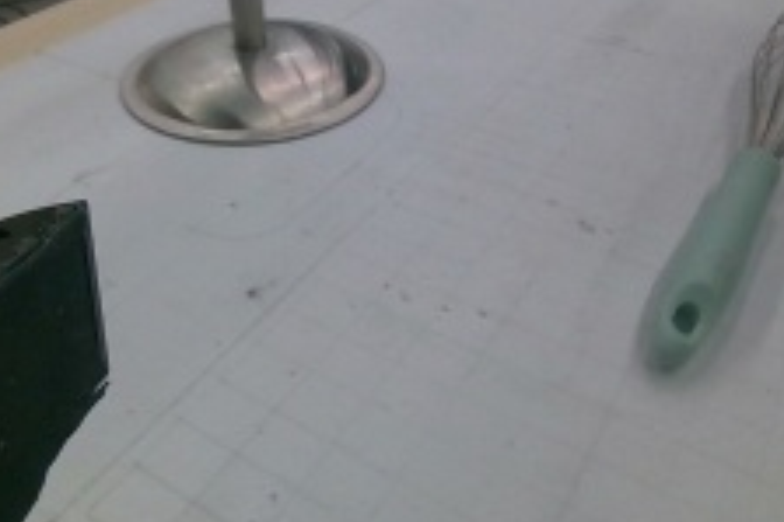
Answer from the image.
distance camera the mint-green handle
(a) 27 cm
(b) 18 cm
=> a
